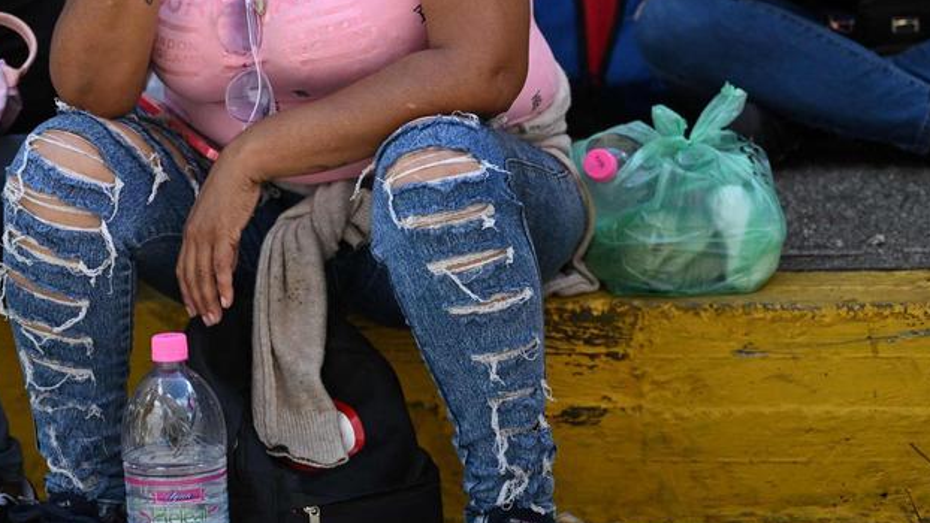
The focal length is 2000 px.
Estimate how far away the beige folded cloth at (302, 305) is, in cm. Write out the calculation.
Edges: (318, 186), (309, 467)
Actual size ≈ 39.2 cm
Size in the image = √((318 - 309)² + (467 - 186)²) = 281 px
Distance = focal length · actual size / size in the image = 2000 · 39.2 / 281 = 279.0 cm
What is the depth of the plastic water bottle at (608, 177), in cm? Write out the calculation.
Edges: (598, 134), (598, 221)
Actual size ≈ 14.3 cm
Size in the image = 221 - 134 = 87 px
Distance = focal length · actual size / size in the image = 2000 · 14.3 / 87 = 328.7 cm
